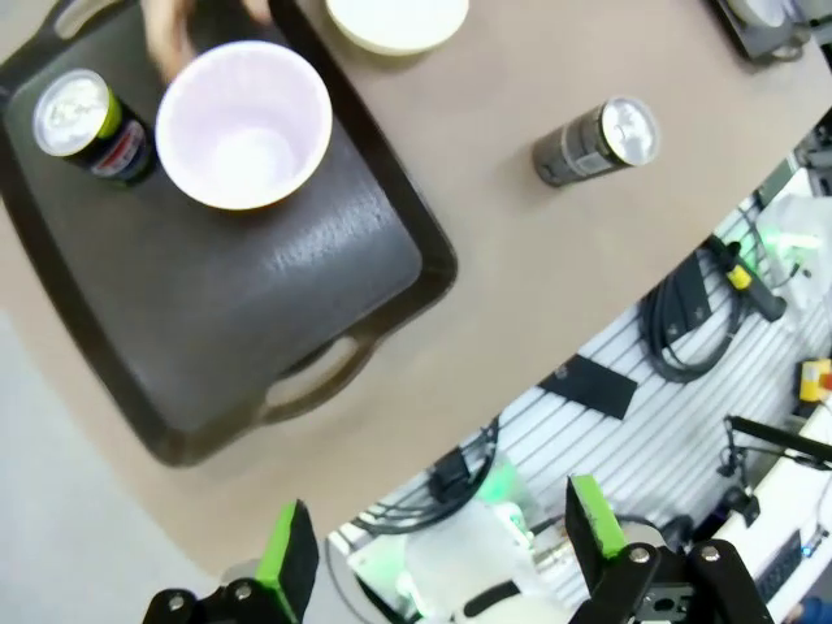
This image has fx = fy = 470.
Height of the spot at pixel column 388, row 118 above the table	0.0 cm
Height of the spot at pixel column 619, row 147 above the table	11.4 cm
